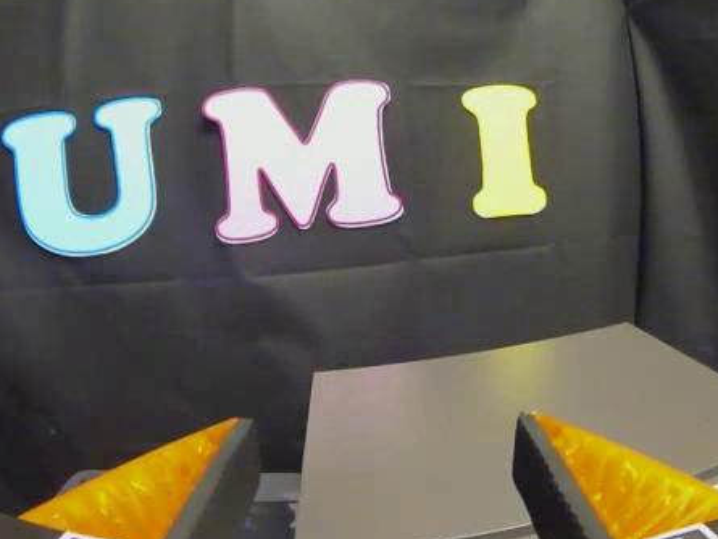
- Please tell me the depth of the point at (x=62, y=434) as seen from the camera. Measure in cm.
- About 91.9 cm.
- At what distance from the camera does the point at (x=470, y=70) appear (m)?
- The point at (x=470, y=70) sits about 0.964 m away.
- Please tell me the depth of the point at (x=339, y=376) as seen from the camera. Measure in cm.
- Close to 55.8 cm.
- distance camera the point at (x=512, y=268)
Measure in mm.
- Its depth is about 1030 mm.
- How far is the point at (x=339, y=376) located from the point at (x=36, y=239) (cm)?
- I get 68.6 cm.
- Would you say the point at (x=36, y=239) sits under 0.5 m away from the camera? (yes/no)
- No
